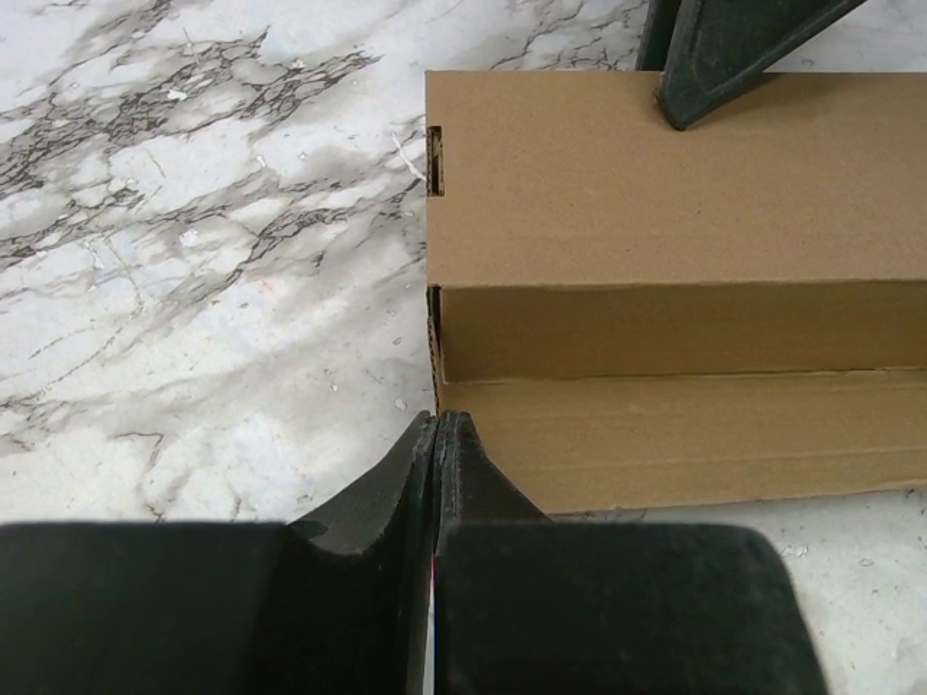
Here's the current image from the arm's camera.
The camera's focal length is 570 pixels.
Projected onto the approach axis, the distance from the fingertips to the box near (681, 317) comes to 3.0 cm.
The off-center distance of the box near (681, 317) from the gripper centerline is 6.8 cm to the right.
